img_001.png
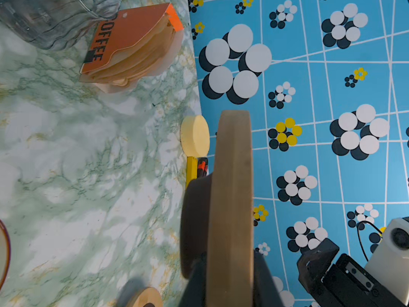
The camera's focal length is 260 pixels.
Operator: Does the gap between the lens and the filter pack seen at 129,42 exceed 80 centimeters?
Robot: Nope
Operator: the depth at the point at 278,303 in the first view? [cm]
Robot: 7.5 centimeters
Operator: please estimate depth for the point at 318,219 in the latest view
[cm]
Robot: 73.1 centimeters
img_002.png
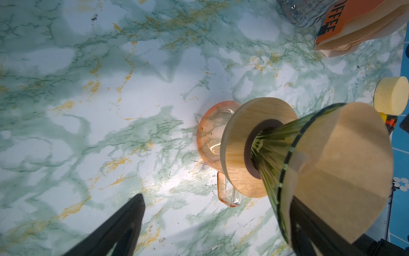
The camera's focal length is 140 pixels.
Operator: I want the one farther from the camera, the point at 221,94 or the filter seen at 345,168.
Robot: The point at 221,94
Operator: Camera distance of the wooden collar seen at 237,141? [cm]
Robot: 13.2 centimeters
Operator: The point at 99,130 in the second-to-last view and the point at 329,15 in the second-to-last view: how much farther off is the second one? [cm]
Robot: 23.8 centimeters
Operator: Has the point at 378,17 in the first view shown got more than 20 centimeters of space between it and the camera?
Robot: Yep
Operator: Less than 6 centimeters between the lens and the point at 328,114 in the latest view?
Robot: Nope
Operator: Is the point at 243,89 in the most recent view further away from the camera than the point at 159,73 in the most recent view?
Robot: Yep
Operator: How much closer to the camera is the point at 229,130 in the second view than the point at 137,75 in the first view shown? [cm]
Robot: 25.8 centimeters
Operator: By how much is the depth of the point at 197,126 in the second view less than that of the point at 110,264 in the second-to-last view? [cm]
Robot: 18.9 centimeters
